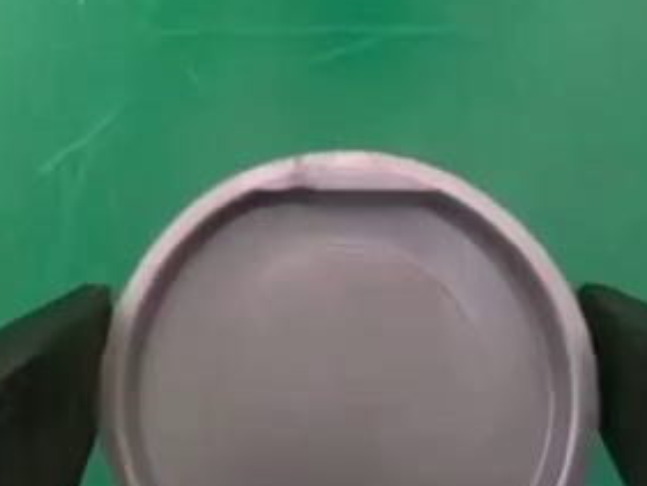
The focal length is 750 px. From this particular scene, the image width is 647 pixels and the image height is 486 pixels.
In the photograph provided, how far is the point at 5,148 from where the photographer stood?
159 millimetres

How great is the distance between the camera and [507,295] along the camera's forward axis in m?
0.10

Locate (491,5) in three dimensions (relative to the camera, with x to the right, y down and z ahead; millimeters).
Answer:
(37, -53, 166)

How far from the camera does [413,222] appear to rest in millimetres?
101

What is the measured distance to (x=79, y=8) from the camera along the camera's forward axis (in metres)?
0.17

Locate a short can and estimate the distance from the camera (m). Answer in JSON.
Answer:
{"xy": [346, 376], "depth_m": 0.098}

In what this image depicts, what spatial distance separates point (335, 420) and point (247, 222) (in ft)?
0.09

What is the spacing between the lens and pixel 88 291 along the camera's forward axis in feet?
0.33

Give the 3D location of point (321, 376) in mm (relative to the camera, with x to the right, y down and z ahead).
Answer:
(0, 17, 98)

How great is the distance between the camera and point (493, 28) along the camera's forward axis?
0.17 m

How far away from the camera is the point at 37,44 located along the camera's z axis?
163 mm

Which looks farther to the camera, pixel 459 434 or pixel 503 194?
pixel 503 194

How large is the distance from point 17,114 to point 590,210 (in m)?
0.12

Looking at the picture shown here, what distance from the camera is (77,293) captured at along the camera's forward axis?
101mm

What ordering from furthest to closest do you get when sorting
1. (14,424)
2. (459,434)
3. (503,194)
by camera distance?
(503,194)
(459,434)
(14,424)

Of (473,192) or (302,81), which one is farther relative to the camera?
(302,81)

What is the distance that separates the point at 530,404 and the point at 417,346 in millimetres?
16
